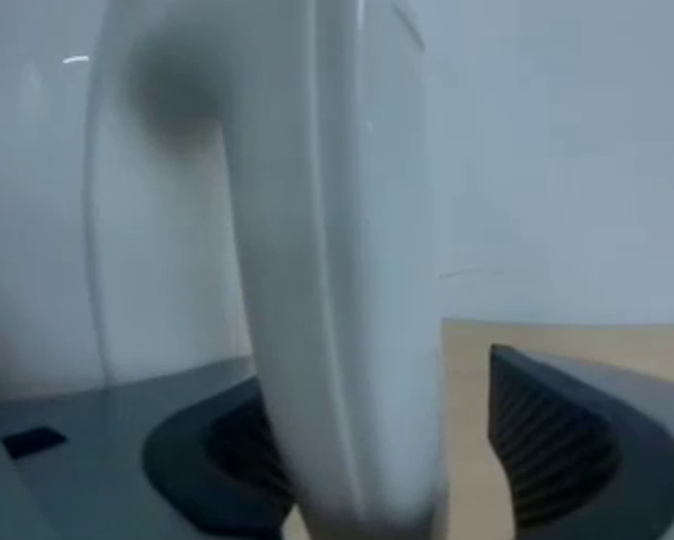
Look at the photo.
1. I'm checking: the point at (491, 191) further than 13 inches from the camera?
Yes.
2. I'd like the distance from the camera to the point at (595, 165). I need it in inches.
14.1
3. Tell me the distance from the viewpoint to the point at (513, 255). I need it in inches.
17.1
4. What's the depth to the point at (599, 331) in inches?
15.9
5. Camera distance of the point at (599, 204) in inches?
14.6
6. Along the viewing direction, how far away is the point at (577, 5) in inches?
11.6
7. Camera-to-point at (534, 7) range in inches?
12.6
